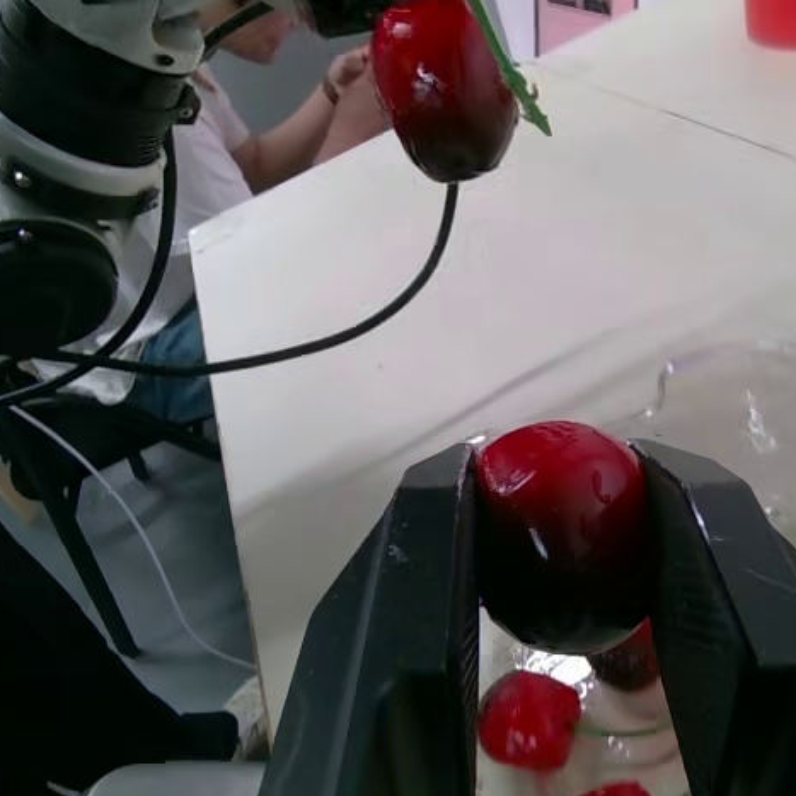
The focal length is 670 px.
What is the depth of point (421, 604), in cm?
6.2
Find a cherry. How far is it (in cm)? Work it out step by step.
Position in the image: (529, 715)
Endpoints: (516, 766), (539, 675)
Apparent span = sqrt((539 - 516)^2 + (766 - 675)^2) = 94 px
Real span: about 2.7 cm
Depth = focal length * real span / apparent span = 670 * 2.7 / 94 = 19.2 cm
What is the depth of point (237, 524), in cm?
33.3
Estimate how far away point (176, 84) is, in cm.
23.3
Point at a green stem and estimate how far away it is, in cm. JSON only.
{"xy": [524, 92], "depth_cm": 11.0}
